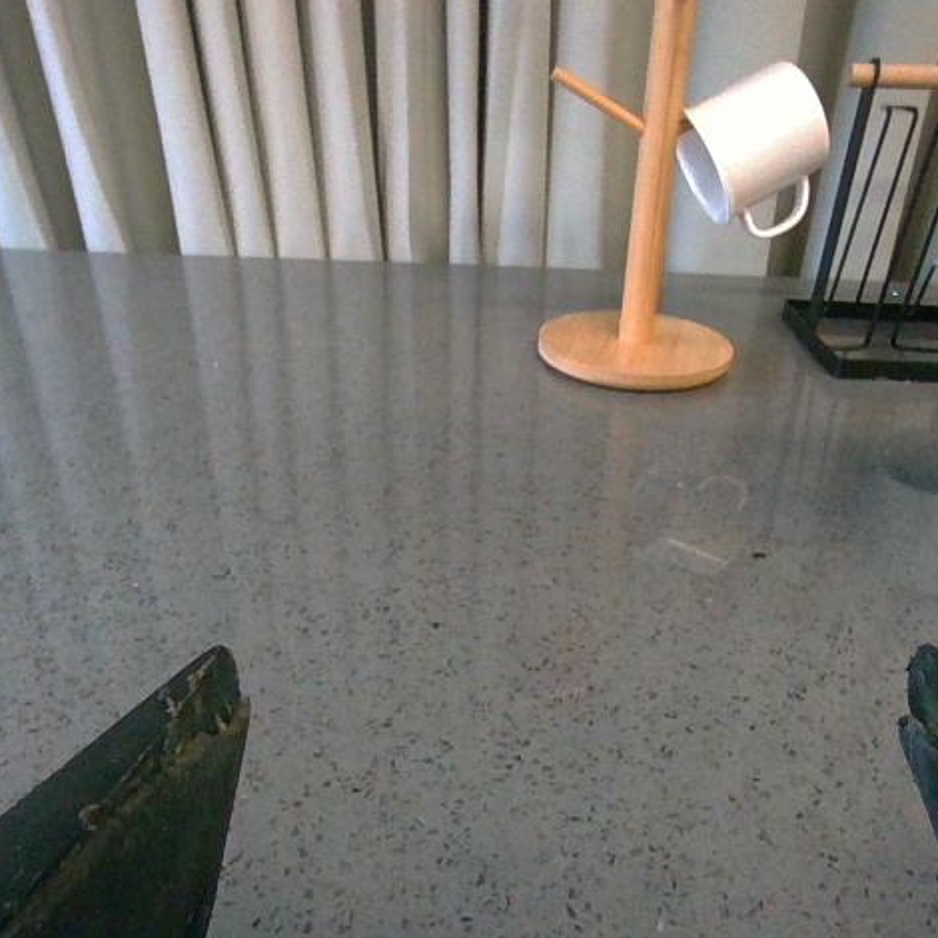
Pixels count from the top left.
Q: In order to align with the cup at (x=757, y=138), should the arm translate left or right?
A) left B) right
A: B
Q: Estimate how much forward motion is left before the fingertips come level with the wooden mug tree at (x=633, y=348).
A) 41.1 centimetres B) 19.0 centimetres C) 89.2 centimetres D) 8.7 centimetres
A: A
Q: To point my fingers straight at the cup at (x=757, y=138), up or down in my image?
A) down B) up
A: B
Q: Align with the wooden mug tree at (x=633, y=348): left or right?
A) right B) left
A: A
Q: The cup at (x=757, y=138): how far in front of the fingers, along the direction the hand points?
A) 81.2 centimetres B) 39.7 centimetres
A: B
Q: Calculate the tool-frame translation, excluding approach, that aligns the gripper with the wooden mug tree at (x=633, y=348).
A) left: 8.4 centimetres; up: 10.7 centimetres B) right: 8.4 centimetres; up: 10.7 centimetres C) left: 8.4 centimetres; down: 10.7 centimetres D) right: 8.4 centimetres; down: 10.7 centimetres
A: D
